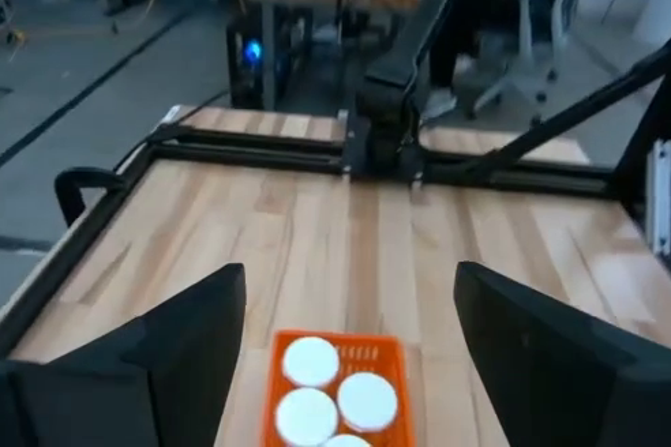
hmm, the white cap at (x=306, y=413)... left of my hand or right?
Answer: left
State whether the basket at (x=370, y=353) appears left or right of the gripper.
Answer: right
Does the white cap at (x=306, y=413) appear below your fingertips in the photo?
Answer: yes
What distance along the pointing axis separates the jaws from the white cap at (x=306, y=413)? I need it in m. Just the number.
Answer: 0.155
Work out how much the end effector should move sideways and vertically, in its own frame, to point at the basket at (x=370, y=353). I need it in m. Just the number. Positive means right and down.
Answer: [0.040, 0.206]
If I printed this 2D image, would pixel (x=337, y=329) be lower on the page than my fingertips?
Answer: yes
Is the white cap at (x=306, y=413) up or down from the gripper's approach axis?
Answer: down
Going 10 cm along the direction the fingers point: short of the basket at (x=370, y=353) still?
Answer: yes
